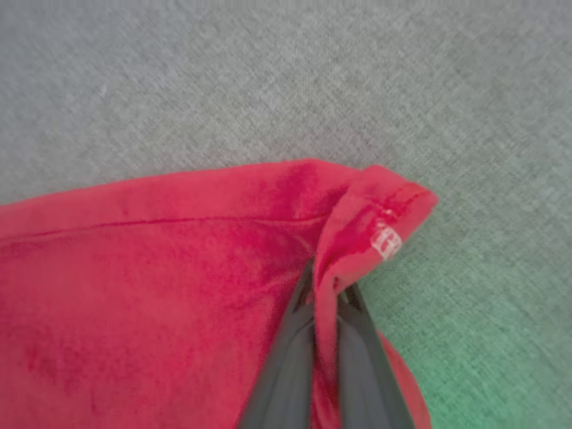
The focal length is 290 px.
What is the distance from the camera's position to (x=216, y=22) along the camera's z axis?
0.098m

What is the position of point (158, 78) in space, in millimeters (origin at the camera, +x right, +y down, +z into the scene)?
(-41, -44, 100)

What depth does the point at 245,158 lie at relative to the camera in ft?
0.311

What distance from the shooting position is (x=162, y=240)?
3.60 inches

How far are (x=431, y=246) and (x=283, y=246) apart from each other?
4.4 centimetres

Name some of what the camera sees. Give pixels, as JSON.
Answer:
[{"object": "small white label", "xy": [386, 241]}]

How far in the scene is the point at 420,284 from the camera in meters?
0.085

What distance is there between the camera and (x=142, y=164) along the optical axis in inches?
3.95

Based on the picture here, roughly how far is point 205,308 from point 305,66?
0.262ft

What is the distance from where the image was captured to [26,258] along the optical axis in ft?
0.324

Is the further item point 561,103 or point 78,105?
point 78,105

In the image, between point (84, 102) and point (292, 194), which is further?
point (84, 102)

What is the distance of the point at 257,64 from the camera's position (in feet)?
0.313

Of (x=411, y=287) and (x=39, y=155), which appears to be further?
(x=39, y=155)

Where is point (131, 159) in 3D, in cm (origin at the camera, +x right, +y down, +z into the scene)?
(-5.0, -1.8, 10.1)

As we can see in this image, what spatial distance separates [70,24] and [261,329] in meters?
0.122

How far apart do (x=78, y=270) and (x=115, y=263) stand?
13 millimetres

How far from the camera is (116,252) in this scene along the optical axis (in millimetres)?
94
